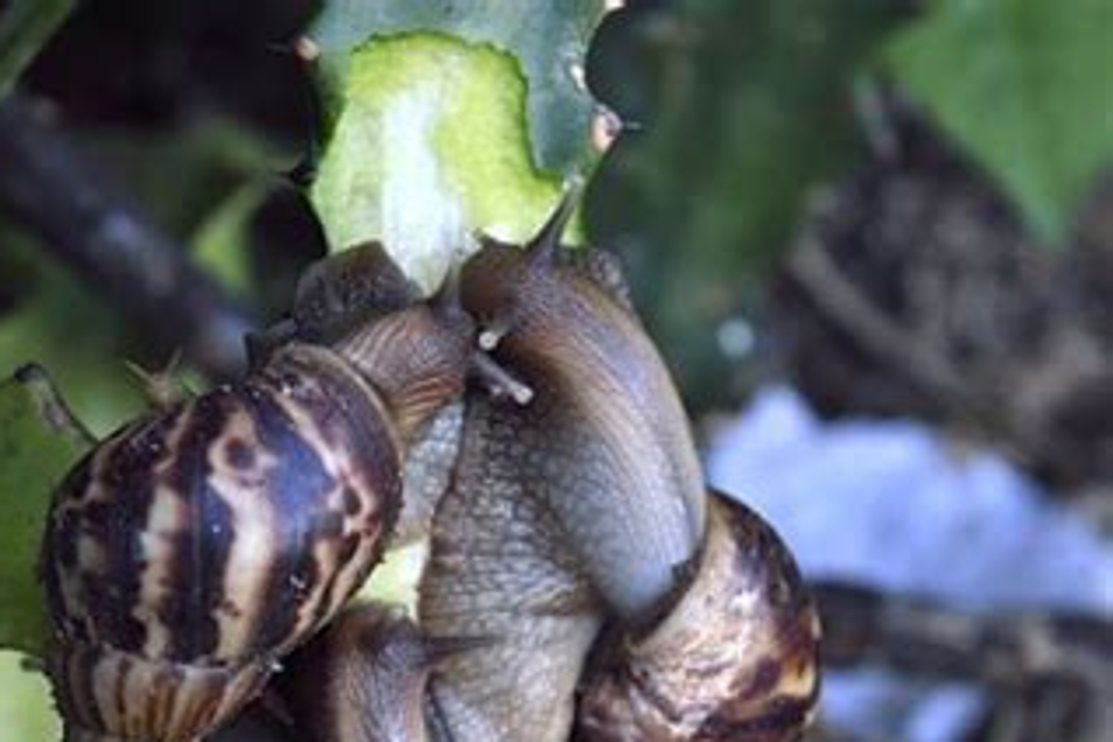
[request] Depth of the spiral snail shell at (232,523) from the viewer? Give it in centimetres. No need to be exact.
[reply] About 51 cm.
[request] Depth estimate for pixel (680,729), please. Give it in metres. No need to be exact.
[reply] It's about 0.57 m away.
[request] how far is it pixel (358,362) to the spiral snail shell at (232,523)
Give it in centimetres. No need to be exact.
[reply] I get 4 cm.
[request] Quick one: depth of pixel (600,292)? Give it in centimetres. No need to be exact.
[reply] It's 57 cm away.
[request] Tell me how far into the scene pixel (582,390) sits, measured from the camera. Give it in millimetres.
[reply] 571 mm or so.
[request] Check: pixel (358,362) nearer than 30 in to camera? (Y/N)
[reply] Y.
